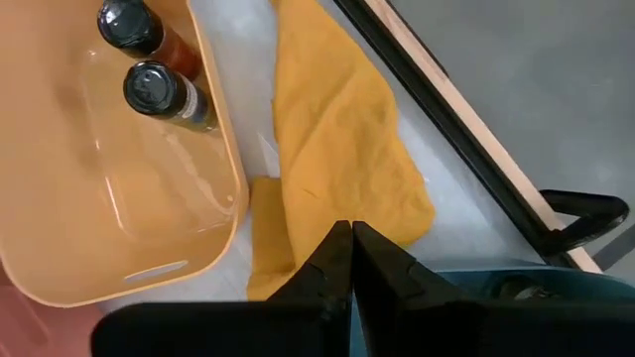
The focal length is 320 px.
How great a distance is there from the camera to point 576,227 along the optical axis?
331 mm

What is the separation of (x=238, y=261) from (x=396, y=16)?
0.331 m

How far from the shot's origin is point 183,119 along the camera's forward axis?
0.288 m

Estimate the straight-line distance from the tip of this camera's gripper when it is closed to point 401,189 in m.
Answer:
0.217

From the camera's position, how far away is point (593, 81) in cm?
118.8

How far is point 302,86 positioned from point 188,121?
117mm

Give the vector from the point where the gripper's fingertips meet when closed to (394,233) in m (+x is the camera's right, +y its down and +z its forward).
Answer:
(0.061, 0.035, 0.212)

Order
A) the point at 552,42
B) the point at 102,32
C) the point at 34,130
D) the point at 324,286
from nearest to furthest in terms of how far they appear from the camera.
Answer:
the point at 324,286 → the point at 102,32 → the point at 34,130 → the point at 552,42

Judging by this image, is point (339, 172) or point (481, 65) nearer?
point (339, 172)

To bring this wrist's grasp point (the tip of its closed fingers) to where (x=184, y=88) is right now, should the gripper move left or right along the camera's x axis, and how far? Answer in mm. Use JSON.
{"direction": "left", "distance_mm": 128}

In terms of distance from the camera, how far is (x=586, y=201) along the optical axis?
358mm

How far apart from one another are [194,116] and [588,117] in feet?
4.713

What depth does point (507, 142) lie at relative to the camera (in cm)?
119.1

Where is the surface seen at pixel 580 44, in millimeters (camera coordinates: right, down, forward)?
(961, -506, 1188)

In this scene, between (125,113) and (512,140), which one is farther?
(512,140)

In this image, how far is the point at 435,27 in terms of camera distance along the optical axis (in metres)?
1.192

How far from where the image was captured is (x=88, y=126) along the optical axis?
362mm

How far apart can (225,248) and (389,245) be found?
193mm

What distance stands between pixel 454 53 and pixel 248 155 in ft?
3.604

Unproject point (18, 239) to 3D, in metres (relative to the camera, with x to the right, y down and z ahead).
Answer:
(-0.245, 0.048, 0.256)

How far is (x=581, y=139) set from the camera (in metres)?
1.191

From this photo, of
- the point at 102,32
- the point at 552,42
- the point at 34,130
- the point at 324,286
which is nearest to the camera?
the point at 324,286

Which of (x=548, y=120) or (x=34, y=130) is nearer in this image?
(x=34, y=130)

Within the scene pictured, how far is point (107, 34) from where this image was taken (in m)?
0.256

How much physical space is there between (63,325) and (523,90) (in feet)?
4.640

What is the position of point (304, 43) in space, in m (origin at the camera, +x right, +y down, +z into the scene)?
(-0.020, -0.144, 0.338)

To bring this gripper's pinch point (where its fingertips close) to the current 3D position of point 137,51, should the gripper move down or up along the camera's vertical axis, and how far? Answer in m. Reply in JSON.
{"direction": "up", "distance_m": 0.126}
